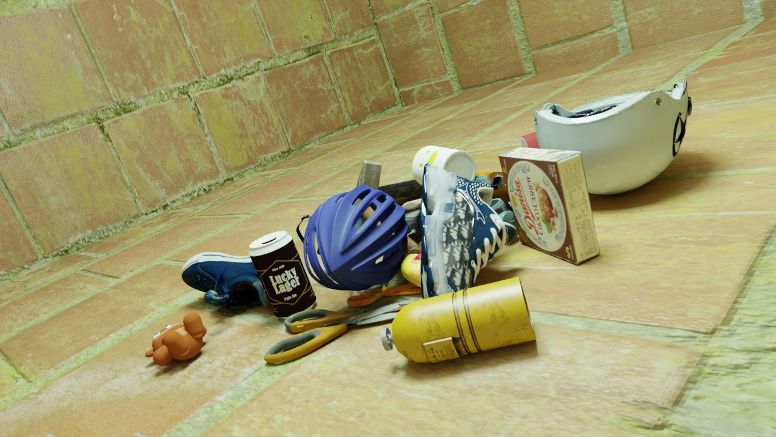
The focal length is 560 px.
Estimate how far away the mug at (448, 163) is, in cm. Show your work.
Opposite edges: (411, 166), (474, 162)
True span across the view ≈ 12.3 cm
Span in the image = √((474 − 411)² + (166 − 162)²) = 63 px
Depth = focal length × true span ÷ span in the image = 560 × 12.3 ÷ 63 = 109.3 cm
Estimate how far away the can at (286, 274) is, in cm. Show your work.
Opposite edges: (265, 235), (298, 312)
True span across the view ≈ 13.3 cm
Span in the image = √((298 − 265)² + (312 − 235)²) = 84 px
Depth = focal length × true span ÷ span in the image = 560 × 13.3 ÷ 84 = 88.7 cm
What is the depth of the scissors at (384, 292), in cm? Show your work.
Opposite edges: (347, 302), (418, 287)
True span across the view ≈ 11.0 cm
Span in the image = √((418 − 347)² + (302 − 287)²) = 73 px
Depth = focal length × true span ÷ span in the image = 560 × 11.0 ÷ 73 = 84.4 cm
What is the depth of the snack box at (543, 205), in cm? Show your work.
Opposite edges: (544, 148), (566, 260)
True span across the view ≈ 16.0 cm
Span in the image = √((566 − 544)² + (260 − 148)²) = 114 px
Depth = focal length × true span ÷ span in the image = 560 × 16.0 ÷ 114 = 78.6 cm
